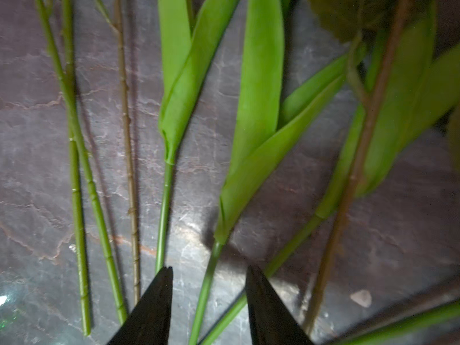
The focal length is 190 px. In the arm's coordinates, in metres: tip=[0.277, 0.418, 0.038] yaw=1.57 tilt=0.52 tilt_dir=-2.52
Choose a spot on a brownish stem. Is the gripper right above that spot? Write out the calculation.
Brownish stem: at (132, 189)
Spot straight below the gripper: (218, 260)
Error right in the picture ≈ -0.058 m
Error up in the picture ≈ 0.036 m
Picture right, in the arm's axes = (cos(yaw), sin(yaw)) = (cos(1.57), sin(1.57)) = (0.001, 1.000)
Picture up, in the arm's axes = (-sin(yaw), cos(yaw)) = (-1.000, 0.001)
Move = error right · picture right + error up · picture up = -0.058 · (0.001, 1.000) + 0.036 · (-1.000, 0.001) = (-0.036, -0.058) m
Goal = tip + move = (0.277, 0.418) + (-0.036, -0.058) = (0.241, 0.360) m
Length of the move = √((-0.036)² + (-0.058)²) = 0.068 m
Lined up (within 0.02 m)? 0.068 ≥ 0.02, so no
